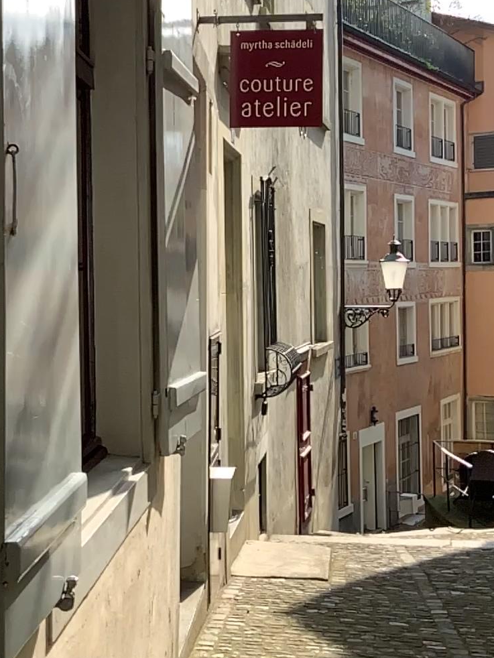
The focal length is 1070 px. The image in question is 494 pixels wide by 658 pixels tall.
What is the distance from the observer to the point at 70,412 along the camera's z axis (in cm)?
227

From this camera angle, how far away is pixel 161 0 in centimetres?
364

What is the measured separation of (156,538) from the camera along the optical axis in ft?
12.2

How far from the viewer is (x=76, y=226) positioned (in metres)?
2.64

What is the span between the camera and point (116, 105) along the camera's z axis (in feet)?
11.4
